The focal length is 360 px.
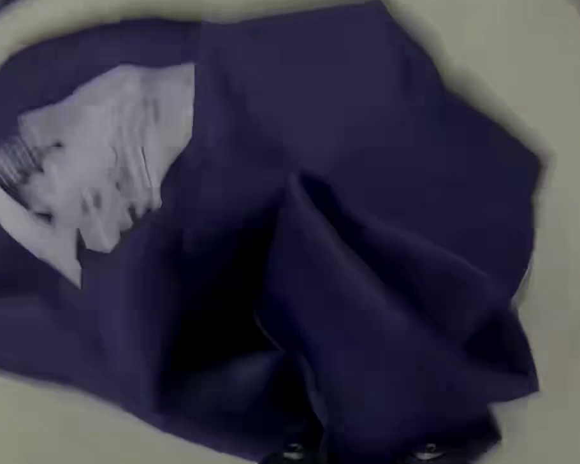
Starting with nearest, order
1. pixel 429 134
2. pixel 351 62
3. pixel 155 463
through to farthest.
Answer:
pixel 155 463 → pixel 429 134 → pixel 351 62

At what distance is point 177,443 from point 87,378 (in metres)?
0.055

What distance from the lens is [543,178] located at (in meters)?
0.185

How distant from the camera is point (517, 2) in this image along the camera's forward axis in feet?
1.068

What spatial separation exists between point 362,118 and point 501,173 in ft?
0.281

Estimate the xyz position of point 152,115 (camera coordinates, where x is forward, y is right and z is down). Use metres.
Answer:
(0.222, -0.091, -0.075)

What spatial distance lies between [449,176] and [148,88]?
0.207m

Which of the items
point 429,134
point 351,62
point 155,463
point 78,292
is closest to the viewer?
point 155,463

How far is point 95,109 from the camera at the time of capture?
0.237m

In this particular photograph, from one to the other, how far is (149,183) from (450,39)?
27.5 cm

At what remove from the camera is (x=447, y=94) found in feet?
0.705

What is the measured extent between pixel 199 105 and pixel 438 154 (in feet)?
0.486

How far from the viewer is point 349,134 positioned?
0.198 meters

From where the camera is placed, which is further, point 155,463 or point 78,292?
point 78,292

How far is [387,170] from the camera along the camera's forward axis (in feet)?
0.603

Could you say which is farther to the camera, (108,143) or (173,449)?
(108,143)

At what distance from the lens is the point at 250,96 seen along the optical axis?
0.221m

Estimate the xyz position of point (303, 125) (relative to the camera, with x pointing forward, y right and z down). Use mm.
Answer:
(204, 6, -61)

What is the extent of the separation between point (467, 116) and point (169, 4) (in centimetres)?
36.2

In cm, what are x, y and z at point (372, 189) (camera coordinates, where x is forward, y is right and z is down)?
(17.9, 4.1, -2.2)

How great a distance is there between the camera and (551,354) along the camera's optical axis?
0.439ft

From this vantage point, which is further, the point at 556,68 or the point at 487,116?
the point at 556,68

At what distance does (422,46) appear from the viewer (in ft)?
0.828
